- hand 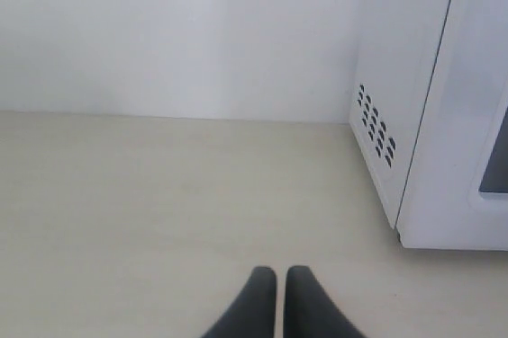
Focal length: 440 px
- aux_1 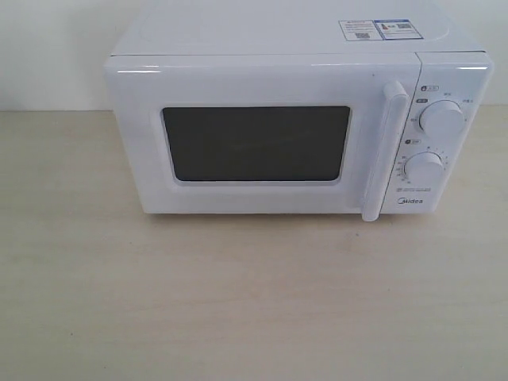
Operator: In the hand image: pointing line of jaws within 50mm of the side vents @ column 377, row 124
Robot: No
